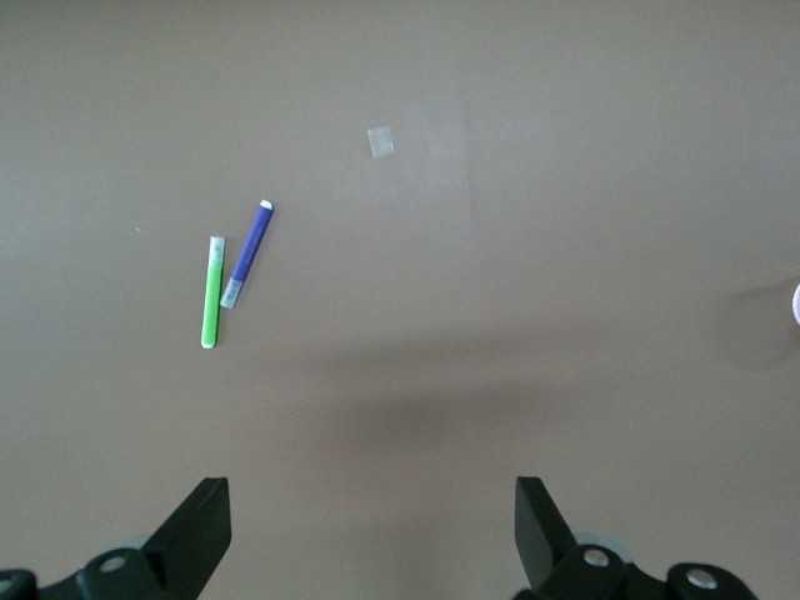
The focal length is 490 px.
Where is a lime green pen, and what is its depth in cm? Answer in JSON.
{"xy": [214, 291], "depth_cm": 54.9}
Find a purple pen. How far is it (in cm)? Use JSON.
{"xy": [248, 254], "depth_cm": 54.1}
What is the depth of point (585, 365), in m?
0.542
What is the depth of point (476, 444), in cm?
56.2
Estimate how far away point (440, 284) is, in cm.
53.7
